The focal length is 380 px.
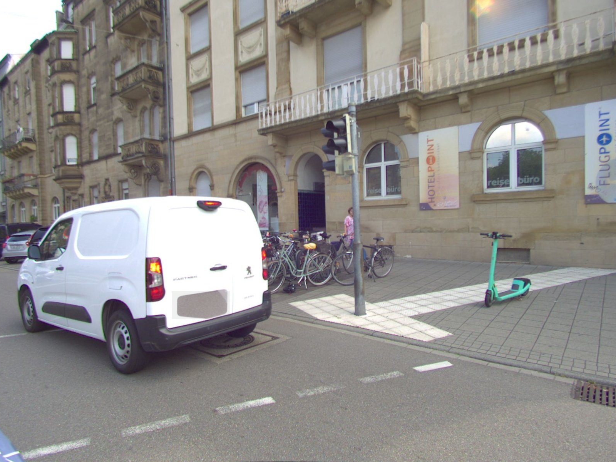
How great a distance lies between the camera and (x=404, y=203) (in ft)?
38.4

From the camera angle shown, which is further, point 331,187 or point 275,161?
point 275,161

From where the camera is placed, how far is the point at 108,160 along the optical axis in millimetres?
23426

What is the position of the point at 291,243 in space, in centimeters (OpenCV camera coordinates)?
(-20, 15, 442)

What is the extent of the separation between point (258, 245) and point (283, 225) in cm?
55

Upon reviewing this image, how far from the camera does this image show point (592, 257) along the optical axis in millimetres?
9110

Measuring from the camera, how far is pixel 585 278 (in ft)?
26.2

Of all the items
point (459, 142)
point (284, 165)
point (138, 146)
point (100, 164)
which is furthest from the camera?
point (100, 164)

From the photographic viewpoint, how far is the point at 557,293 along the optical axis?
22.4 feet

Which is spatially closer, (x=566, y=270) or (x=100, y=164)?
(x=566, y=270)

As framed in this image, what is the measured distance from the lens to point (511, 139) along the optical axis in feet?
33.5

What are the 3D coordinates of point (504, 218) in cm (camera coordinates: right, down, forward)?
(502, -31, 1014)

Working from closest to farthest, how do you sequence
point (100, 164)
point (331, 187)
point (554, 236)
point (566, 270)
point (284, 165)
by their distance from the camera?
point (566, 270)
point (554, 236)
point (331, 187)
point (284, 165)
point (100, 164)

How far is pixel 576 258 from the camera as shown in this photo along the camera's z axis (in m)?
9.27

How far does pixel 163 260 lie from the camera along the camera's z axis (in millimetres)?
3301

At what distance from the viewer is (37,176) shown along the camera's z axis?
100 ft

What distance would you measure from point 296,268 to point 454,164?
26.1ft

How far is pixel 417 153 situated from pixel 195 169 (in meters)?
10.8

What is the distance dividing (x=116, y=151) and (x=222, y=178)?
1058cm

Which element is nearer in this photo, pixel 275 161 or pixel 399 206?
pixel 399 206

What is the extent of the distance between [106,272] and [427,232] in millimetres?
9364

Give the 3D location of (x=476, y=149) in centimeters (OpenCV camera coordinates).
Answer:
(442, -207, 1041)

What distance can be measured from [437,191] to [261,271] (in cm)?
846
